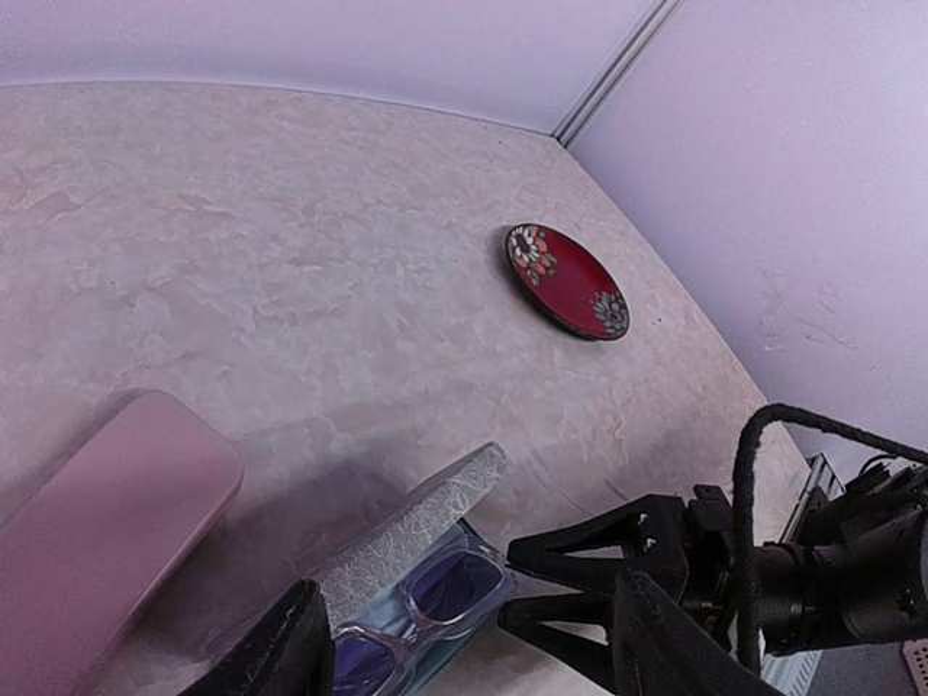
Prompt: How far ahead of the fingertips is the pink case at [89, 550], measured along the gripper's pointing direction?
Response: The approach-axis offset between the TCP and the pink case at [89, 550] is 4.6 centimeters.

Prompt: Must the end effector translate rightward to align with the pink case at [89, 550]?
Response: No

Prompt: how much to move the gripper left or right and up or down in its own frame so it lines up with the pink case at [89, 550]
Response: To center the pink case at [89, 550] on the tool axis, the gripper moves 15.7 centimeters left and 5.8 centimeters down.

